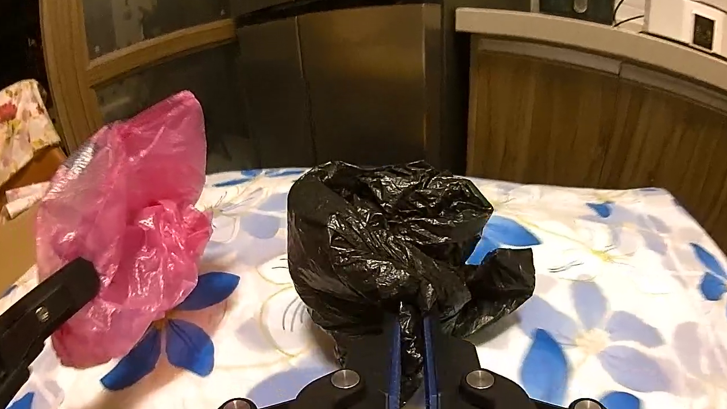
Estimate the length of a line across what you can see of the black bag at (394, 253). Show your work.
Real size ≈ 9.1 cm
Opposite edges: (315, 322), (474, 185)
Size in the image = √((474 − 315)² + (322 − 185)²) = 210 px
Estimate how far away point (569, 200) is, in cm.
33.0
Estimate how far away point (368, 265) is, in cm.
11.1
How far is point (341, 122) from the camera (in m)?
0.800
